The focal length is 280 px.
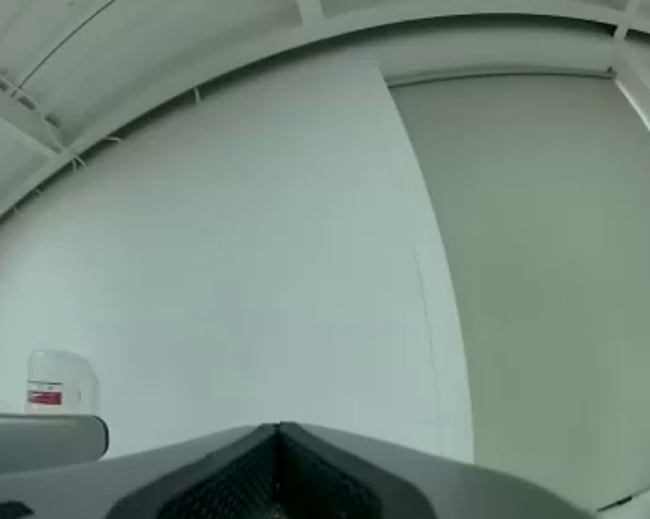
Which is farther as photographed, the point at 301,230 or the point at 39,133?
the point at 39,133

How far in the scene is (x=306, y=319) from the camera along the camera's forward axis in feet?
2.815

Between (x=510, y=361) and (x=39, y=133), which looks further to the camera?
(x=39, y=133)

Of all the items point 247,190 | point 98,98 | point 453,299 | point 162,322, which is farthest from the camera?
point 98,98

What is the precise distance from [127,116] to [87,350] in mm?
1395

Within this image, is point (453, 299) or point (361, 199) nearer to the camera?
point (453, 299)

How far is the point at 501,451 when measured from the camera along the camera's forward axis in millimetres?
732

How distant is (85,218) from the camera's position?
1293 millimetres

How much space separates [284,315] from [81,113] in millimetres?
1937

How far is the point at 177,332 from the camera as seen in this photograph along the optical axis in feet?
3.020

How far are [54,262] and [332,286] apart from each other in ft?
5.692

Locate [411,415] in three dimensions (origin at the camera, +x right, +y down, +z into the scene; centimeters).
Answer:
(25.4, 42.7, 70.9)

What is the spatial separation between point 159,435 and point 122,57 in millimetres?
1923

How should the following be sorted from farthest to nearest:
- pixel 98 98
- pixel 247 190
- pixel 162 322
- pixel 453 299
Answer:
pixel 98 98
pixel 247 190
pixel 162 322
pixel 453 299

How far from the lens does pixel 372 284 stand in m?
0.862

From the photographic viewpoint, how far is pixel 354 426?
72.3 cm

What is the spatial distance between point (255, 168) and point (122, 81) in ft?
3.768

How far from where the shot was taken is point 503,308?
899 mm

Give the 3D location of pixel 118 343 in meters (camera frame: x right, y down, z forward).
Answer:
(-0.873, 0.356, 0.950)

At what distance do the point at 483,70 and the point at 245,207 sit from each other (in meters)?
1.447

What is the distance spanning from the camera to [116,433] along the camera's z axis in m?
0.806

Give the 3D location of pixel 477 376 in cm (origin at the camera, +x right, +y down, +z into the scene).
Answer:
(51.2, 37.1, 83.4)

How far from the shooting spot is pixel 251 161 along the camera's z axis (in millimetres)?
1139
